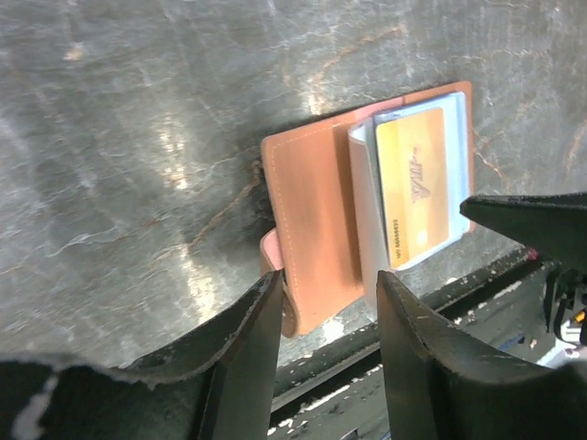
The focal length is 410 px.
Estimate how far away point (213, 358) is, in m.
0.07
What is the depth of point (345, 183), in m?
0.21
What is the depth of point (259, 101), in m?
0.18
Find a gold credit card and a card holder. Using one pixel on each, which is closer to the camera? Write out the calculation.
Gold credit card: at (410, 140), depth ~ 23.0 cm
Card holder: at (303, 153), depth ~ 19.2 cm
Comparison: 19.2 < 23.0
Answer: card holder
